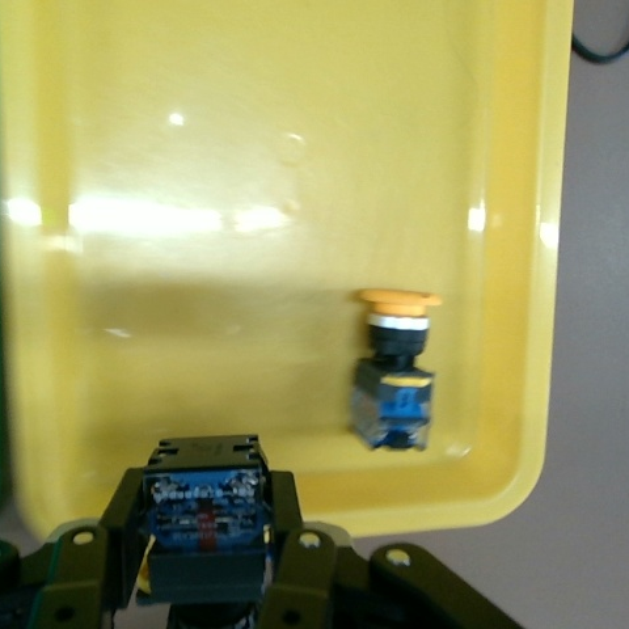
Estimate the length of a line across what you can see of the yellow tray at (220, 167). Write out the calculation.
True span ≈ 26.4 cm
Edge pixels: (3, 267), (554, 267)
Span in pixels = 554 − 3 = 551 px
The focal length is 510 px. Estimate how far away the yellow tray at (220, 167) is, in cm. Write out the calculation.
Distance = focal length × true span ÷ span in pixels = 510 × 26.4 ÷ 551 = 24.4 cm
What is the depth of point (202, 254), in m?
0.26
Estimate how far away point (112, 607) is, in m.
0.12
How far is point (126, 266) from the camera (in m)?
0.25
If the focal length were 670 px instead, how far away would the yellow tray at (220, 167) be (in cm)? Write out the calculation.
Distance = focal length × true span ÷ span in pixels = 670 × 26.4 ÷ 551 = 32.1 cm
